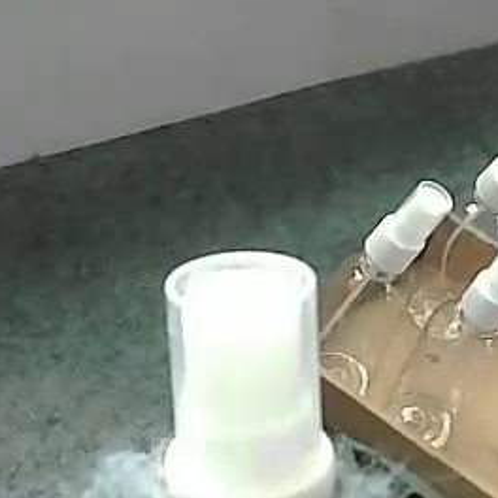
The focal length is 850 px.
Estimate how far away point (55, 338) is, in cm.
48.2
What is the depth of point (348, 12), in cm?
58.1
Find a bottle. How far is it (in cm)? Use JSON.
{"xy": [438, 383], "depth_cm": 49.5}
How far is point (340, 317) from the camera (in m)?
0.51
